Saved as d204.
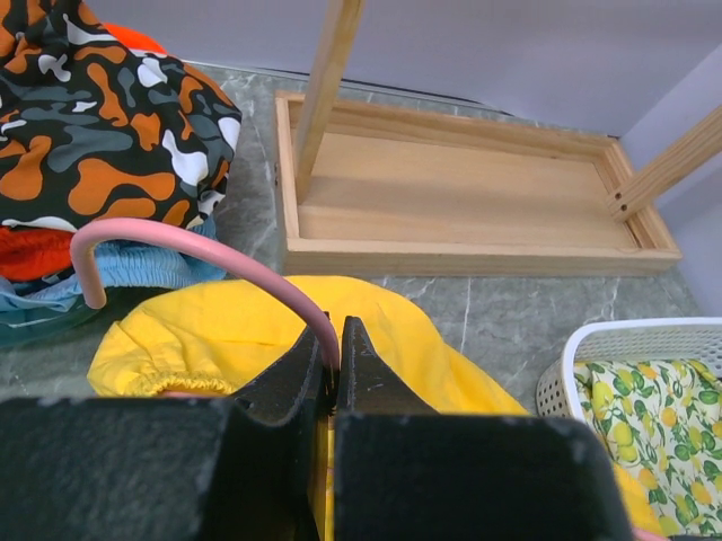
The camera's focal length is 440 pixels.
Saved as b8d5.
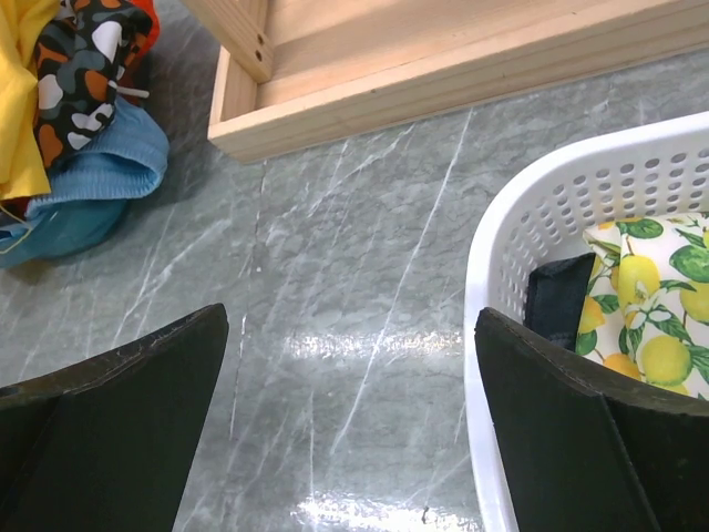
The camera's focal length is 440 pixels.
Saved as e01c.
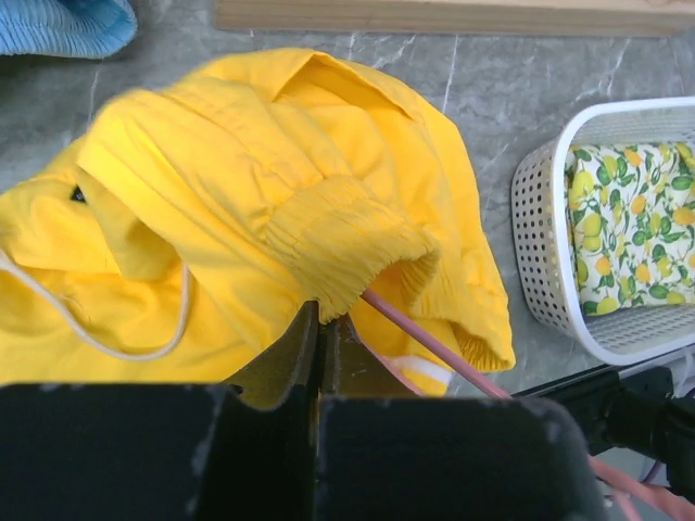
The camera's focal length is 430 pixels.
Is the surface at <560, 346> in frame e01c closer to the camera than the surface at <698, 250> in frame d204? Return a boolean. True
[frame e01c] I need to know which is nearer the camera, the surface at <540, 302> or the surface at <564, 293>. The surface at <564, 293>.
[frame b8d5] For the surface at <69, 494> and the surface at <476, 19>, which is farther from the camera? The surface at <476, 19>.
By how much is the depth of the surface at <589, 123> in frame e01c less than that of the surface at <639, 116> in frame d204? 0.421 m.
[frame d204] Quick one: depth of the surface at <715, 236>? 0.682 m.
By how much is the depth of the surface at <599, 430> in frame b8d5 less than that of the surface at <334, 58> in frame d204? 0.295 m.
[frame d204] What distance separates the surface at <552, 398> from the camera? 0.457 m.
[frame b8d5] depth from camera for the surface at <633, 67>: 0.311 m.
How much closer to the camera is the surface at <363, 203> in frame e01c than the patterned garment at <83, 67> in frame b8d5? 0.212 m.
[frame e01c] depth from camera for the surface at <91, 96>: 0.312 m.
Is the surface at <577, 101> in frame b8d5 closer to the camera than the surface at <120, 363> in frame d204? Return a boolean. False
